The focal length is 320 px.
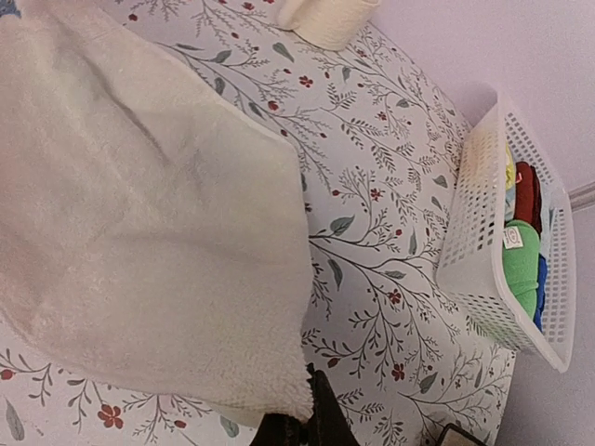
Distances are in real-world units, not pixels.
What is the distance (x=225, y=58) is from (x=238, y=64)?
15 mm

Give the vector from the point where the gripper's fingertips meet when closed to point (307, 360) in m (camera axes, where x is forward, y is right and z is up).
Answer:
(0.141, 0.005, -0.058)

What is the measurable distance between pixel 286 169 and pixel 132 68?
14.4 cm

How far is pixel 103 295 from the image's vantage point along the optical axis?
0.135 m

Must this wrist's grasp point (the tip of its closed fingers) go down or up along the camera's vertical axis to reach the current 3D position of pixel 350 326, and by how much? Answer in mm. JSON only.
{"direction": "down", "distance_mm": 39}

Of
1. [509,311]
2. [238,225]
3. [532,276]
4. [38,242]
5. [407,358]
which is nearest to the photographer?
[38,242]

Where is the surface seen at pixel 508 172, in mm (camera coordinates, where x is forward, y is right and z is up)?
(332, 259, 60)

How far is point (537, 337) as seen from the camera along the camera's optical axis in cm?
23.7

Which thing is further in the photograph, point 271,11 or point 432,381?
point 271,11

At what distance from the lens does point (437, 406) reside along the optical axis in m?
0.285

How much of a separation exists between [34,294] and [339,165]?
0.892 ft

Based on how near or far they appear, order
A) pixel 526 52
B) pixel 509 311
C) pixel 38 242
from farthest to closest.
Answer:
pixel 526 52 → pixel 509 311 → pixel 38 242

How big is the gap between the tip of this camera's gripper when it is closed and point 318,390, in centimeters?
1.8

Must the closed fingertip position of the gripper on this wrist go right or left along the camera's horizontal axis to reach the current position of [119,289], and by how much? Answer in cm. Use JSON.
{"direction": "left", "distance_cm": 9.1}

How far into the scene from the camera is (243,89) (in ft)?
0.912

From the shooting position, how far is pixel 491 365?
350mm

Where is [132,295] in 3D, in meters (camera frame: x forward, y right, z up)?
(0.139, -0.083, -0.037)

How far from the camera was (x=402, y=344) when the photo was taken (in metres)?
0.284

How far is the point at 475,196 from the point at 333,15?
0.848 feet

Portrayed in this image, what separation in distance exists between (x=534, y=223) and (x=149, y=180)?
468 millimetres

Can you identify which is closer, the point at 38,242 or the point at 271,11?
the point at 38,242

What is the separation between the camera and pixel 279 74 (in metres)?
0.305

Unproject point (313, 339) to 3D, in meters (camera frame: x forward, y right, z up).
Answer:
(0.242, 0.012, -0.095)

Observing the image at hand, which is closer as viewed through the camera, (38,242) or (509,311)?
(38,242)

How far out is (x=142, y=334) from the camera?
13.2 cm

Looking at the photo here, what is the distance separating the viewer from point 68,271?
0.435ft

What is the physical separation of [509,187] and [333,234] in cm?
25.2
